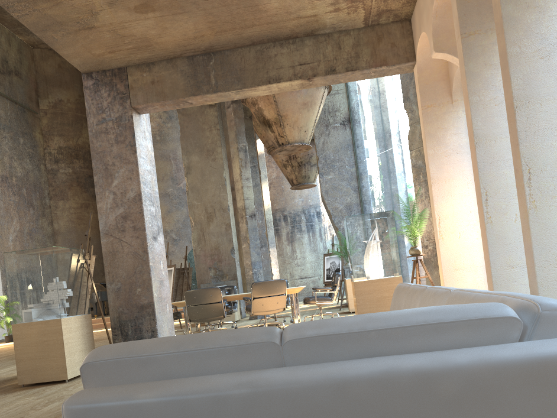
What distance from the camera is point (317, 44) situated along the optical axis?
6811 millimetres

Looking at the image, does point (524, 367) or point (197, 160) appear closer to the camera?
point (524, 367)

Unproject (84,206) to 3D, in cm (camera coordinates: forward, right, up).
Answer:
(2212, -816, 8)

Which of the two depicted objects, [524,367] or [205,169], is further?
[205,169]

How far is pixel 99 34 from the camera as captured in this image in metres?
6.16

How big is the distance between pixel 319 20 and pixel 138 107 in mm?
2539

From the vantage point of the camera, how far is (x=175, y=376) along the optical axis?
4.14 ft

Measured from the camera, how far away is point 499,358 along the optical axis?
109 cm

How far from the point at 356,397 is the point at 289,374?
6.2 inches

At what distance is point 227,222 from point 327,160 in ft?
9.99

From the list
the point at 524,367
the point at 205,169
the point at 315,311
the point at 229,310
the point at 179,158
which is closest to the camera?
the point at 524,367

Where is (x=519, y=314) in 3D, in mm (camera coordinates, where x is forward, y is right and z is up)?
(1261, 596, -259)

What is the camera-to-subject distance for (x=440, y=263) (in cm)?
642

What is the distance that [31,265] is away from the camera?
138 feet

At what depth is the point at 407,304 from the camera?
286 centimetres

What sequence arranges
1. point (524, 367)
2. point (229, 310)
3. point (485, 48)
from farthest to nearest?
1. point (229, 310)
2. point (485, 48)
3. point (524, 367)

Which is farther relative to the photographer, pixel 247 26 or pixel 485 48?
pixel 247 26

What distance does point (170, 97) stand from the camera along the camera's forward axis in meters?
6.92

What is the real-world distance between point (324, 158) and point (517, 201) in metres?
8.81

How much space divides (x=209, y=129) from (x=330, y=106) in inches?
128

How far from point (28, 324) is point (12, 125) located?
636 inches

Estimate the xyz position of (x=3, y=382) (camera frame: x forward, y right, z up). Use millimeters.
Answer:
(6290, -3431, -2161)

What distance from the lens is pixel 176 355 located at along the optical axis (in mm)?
1258
